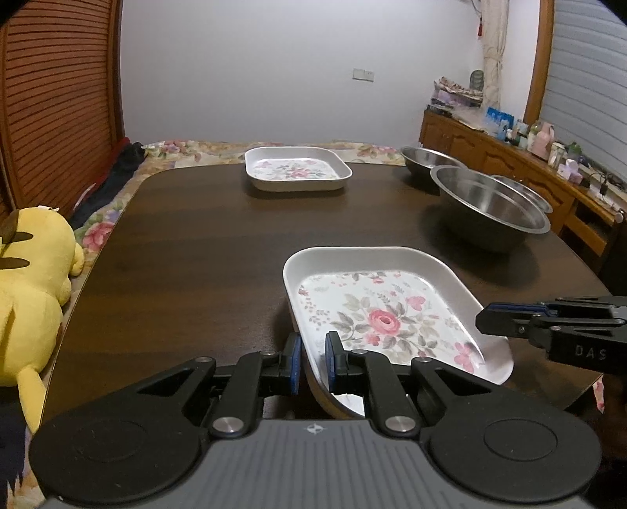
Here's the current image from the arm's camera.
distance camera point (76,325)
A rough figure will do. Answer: 18 centimetres.
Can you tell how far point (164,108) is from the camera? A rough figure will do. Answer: 166 centimetres.
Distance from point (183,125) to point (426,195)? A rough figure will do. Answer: 203 centimetres.
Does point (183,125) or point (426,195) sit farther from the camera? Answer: Point (183,125).
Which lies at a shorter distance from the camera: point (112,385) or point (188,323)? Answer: Point (112,385).
